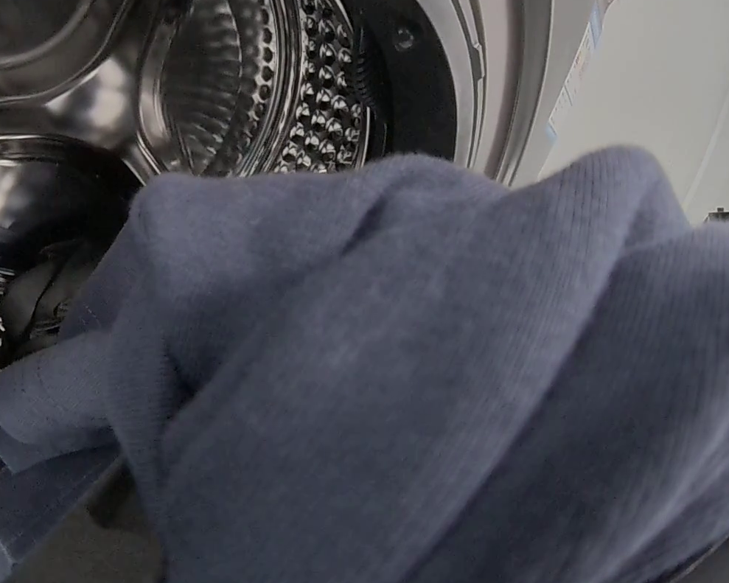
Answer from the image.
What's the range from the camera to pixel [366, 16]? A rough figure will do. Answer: 15 cm.
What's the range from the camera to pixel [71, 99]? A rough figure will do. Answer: 25 cm.
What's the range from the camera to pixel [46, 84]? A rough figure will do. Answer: 22 cm.
